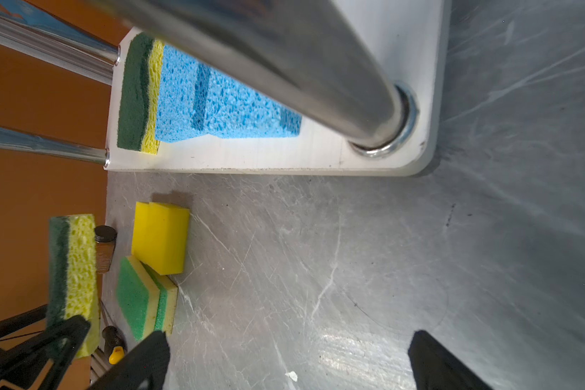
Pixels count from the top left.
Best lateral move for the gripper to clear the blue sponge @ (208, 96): right.
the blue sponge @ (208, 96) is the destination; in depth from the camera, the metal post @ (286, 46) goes farther
